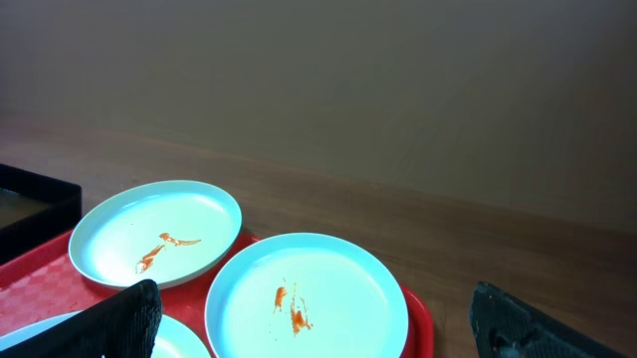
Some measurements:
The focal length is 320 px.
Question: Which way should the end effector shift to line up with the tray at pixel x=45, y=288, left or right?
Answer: left

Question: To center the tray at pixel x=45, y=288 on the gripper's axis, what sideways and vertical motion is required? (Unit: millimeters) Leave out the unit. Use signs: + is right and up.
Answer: (-263, -155)

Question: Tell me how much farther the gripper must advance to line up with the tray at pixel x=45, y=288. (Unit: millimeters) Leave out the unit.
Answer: 163

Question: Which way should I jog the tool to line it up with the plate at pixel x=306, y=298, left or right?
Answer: left

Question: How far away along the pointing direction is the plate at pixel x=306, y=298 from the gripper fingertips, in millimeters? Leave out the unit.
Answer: 169

